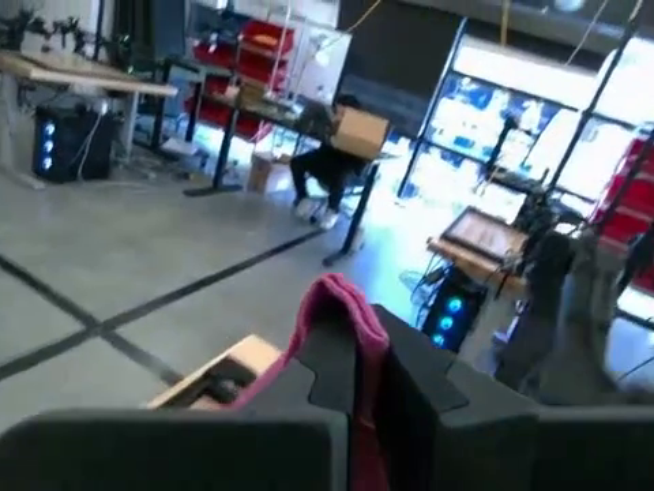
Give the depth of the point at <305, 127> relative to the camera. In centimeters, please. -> 331.0 centimeters.
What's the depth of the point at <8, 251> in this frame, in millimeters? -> 2269 millimeters.
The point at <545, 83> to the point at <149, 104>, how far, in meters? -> 3.617 meters.
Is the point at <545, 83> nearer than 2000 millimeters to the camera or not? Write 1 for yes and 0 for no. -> 0
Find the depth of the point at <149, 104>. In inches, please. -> 167.8 inches.
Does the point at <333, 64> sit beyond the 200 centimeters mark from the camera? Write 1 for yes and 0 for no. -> 1
